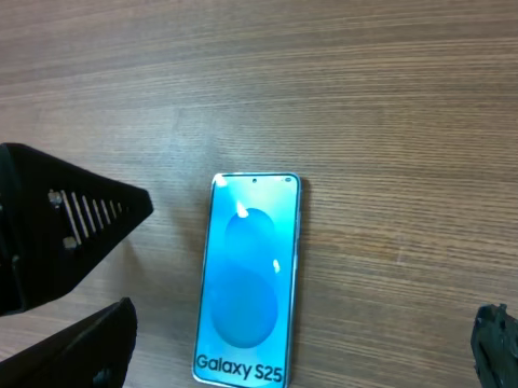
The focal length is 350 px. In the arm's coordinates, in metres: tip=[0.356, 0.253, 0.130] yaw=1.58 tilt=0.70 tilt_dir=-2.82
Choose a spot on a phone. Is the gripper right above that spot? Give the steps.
Phone: at (242, 348)
Where the gripper would land: (360, 294)
Error right in the picture ≈ -0.078 m
Error up in the picture ≈ -0.035 m
Picture right, in the arm's axes = (cos(yaw), sin(yaw)) = (cos(1.58), sin(1.58)) = (-0.009, 1.000)
Picture up, in the arm's axes = (-sin(yaw), cos(yaw)) = (-1.000, -0.009)
Move = error right × picture right + error up × picture up = -0.078 × (-0.009, 1.000) + (-0.035) × (-1.000, -0.009) = (0.036, -0.078) m
Target = tip + move = (0.356, 0.253) + (0.036, -0.078) = (0.392, 0.175) m
Length of the move = √(0.036² + (-0.078)²) = 0.086 m
Lined up (within 0.02 m)? 0.086 ≥ 0.02, so no
